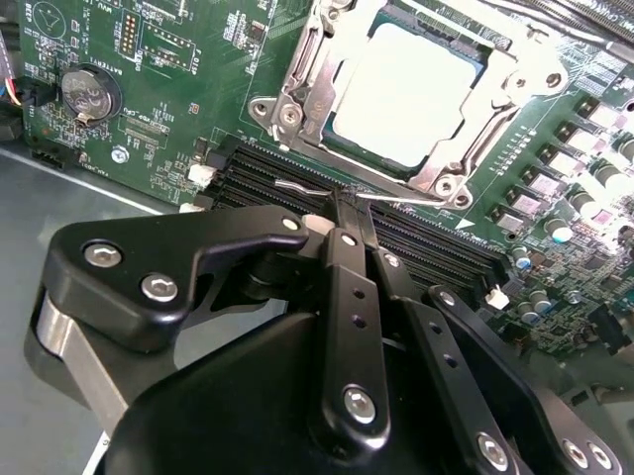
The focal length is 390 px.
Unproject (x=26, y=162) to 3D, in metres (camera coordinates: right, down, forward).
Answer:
(-0.131, -0.033, 0.176)

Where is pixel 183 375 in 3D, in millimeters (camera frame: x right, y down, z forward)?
(-22, 23, 65)

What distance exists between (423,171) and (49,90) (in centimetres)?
15.6

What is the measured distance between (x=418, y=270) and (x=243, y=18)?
0.133 m

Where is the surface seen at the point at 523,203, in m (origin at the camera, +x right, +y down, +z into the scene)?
(0.086, -0.013, 0.162)

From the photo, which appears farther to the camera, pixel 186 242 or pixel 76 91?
pixel 76 91

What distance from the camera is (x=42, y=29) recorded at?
14.9cm

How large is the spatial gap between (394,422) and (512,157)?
125 mm

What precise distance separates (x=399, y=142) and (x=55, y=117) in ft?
0.485

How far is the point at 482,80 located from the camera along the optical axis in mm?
136

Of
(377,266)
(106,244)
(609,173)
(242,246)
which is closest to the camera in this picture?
(106,244)

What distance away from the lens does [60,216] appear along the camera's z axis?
0.162 metres

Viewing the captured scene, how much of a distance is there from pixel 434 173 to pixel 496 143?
0.027 metres

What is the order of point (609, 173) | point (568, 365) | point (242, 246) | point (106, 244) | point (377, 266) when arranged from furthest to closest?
1. point (568, 365)
2. point (609, 173)
3. point (377, 266)
4. point (242, 246)
5. point (106, 244)

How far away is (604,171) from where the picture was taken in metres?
0.154

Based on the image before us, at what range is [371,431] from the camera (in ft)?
0.204

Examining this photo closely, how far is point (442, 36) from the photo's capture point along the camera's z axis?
13.2 cm

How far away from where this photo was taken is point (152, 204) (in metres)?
0.187

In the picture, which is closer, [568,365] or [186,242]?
[186,242]

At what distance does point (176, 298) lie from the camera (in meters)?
0.075

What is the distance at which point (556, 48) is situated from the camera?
13.3 centimetres

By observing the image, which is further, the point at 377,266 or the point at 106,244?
the point at 377,266

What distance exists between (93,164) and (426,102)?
0.491 ft
